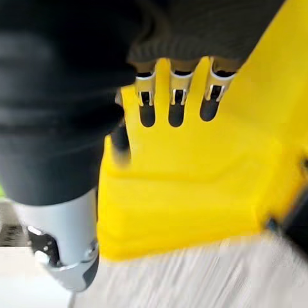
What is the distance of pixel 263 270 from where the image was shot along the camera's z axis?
0.623 meters

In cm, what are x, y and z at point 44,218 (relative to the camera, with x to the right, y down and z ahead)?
(-4.0, 2.4, 7.0)

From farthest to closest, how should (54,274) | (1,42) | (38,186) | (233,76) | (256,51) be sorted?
(256,51)
(233,76)
(54,274)
(38,186)
(1,42)

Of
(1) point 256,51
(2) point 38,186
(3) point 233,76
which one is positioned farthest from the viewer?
(1) point 256,51

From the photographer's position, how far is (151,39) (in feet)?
0.211

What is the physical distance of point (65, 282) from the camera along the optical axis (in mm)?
92

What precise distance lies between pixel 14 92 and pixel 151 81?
98 mm

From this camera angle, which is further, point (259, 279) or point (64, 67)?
point (259, 279)

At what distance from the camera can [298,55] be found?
0.206 m

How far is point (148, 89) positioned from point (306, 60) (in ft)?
0.577

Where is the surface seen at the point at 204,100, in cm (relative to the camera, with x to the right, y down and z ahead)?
(3.4, -3.6, 14.3)

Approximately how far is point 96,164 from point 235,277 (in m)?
0.805

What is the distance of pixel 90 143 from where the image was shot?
2.39 inches

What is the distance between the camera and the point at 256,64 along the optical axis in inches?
7.66

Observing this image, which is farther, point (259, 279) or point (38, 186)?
point (259, 279)

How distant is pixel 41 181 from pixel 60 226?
23mm

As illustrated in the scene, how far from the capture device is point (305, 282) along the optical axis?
20.93 inches

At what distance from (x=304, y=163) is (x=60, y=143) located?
0.900 ft

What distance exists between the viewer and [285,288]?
56.7 centimetres

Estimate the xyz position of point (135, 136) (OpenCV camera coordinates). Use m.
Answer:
(-0.018, -0.017, 0.195)

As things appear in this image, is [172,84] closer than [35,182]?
No

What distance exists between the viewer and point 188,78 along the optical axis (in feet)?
0.428

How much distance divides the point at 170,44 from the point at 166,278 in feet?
3.615
